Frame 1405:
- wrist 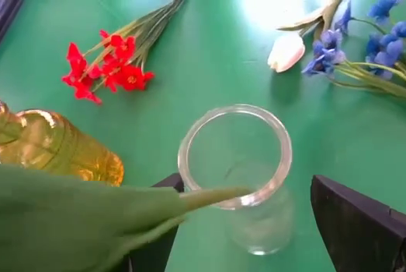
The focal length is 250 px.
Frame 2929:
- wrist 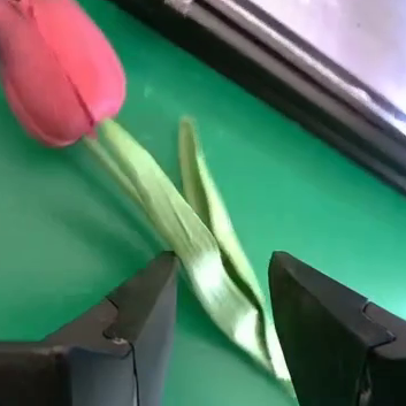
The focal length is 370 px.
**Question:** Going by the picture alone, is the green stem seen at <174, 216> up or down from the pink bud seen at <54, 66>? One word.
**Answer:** down

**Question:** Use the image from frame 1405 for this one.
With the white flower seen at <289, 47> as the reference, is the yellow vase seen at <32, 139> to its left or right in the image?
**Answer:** left

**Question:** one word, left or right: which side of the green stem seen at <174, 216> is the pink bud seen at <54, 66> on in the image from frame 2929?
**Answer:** left

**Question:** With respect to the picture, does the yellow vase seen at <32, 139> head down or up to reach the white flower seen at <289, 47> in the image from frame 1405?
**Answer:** up

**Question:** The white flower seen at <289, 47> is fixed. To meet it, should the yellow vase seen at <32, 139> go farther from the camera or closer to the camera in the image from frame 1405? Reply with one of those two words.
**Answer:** farther

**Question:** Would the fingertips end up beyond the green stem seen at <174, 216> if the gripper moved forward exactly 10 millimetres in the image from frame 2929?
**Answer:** no

